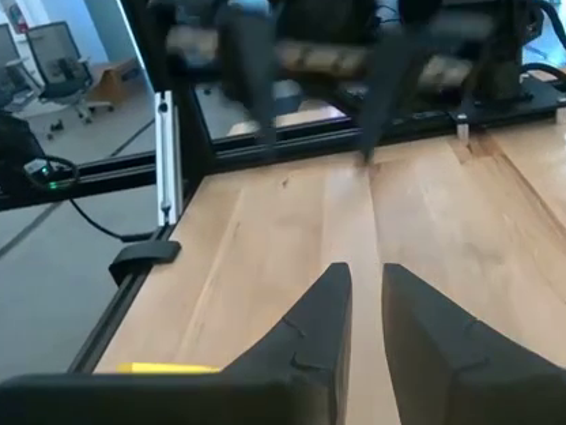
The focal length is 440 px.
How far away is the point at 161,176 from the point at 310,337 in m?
0.425

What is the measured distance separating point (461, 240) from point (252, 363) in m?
0.292

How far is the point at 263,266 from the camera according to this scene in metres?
0.354

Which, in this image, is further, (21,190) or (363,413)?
(21,190)

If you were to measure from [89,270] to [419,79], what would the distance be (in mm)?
2071

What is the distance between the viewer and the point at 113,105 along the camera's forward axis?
461.3 cm

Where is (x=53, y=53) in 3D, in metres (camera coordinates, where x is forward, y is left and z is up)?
(3.944, 1.951, 1.361)

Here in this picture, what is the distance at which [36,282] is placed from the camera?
6.842 feet

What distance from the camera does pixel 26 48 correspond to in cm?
398.4

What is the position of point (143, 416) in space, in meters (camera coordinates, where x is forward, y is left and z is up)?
(0.037, 0.011, -0.016)

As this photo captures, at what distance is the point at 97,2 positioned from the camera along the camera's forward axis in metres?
4.505

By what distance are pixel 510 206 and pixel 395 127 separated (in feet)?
0.612

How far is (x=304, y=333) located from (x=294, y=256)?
0.938ft

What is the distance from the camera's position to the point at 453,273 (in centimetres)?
29.1

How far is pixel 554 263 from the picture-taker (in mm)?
274

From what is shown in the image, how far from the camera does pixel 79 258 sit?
2178mm

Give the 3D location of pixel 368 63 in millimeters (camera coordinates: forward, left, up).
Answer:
(233, -46, 80)

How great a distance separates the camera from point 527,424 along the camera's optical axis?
42mm

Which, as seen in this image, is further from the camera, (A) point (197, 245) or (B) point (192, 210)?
(B) point (192, 210)

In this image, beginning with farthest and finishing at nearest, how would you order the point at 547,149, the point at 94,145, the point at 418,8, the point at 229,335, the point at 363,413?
the point at 94,145, the point at 418,8, the point at 547,149, the point at 229,335, the point at 363,413

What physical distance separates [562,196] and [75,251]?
2.292 m

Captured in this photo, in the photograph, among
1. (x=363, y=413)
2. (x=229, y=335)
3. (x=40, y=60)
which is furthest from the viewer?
(x=40, y=60)

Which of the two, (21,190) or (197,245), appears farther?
(21,190)
